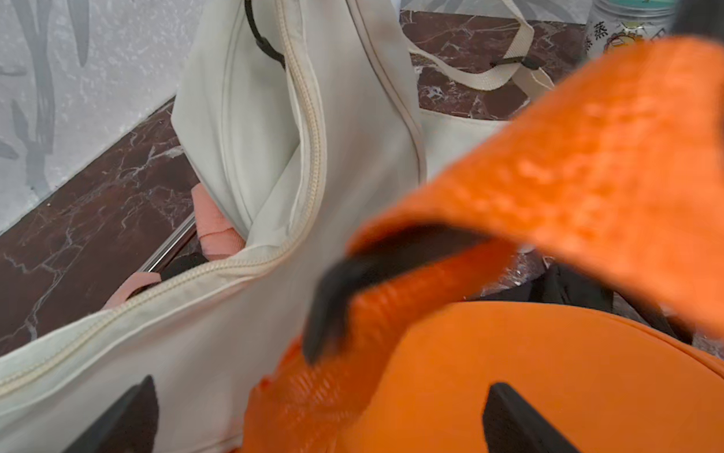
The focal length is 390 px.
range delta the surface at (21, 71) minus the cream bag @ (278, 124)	8.5 inches.
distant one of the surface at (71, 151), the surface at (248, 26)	The surface at (71, 151).
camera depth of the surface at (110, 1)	18.4 inches.
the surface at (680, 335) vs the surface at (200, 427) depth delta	4.6 inches.
